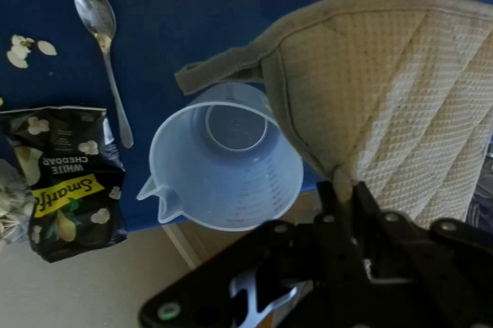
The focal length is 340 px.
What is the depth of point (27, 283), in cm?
80.8
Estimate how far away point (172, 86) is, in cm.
39.0
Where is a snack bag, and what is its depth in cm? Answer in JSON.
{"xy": [75, 179], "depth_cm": 39.4}
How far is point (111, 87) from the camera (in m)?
0.384
